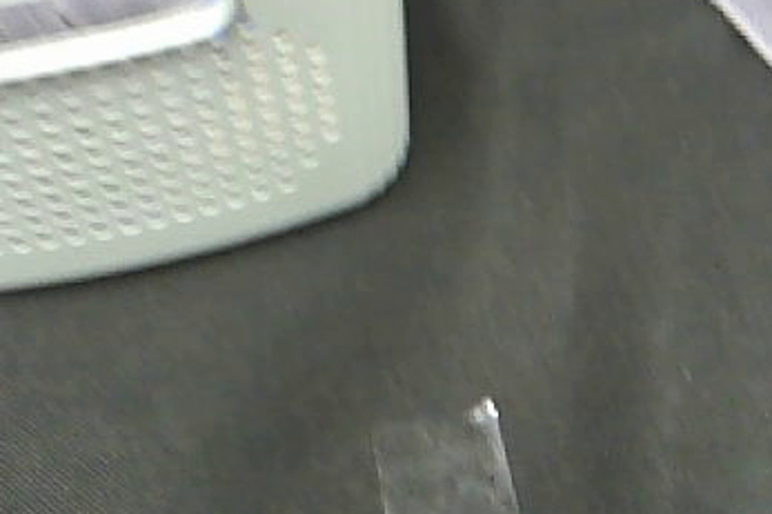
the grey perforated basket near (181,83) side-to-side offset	left by 6 centimetres
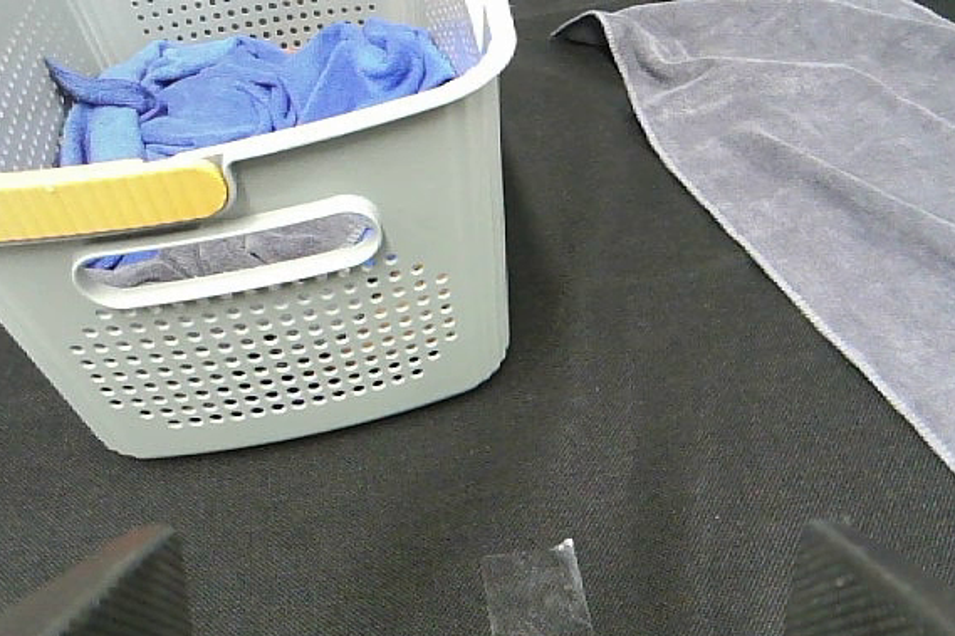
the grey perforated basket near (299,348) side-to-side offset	left by 8 centimetres
